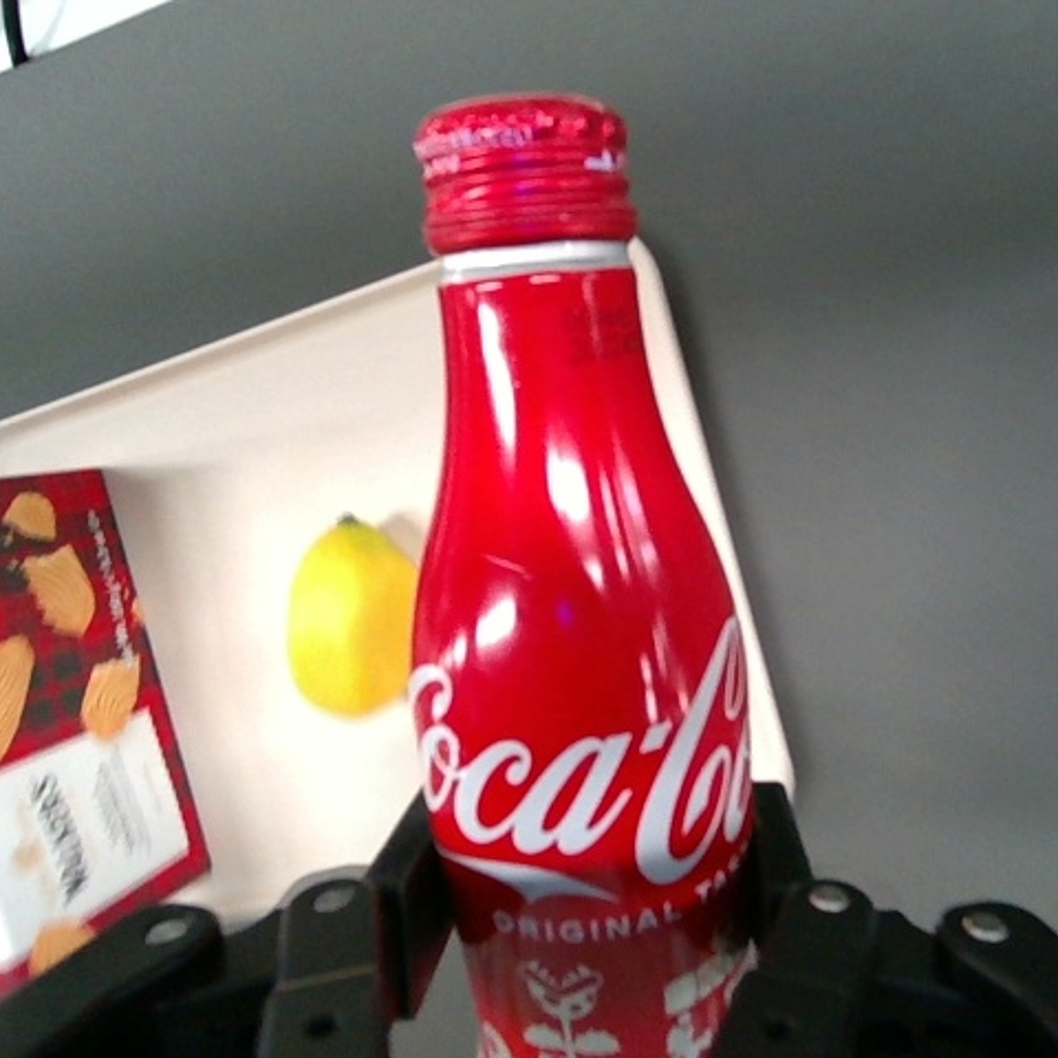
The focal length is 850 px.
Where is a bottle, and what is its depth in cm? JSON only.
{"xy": [580, 710], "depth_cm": 10.7}
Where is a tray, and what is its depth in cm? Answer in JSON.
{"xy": [300, 419], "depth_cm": 38.5}
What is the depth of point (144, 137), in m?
0.386
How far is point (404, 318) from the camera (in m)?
0.368
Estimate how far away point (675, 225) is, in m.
0.341
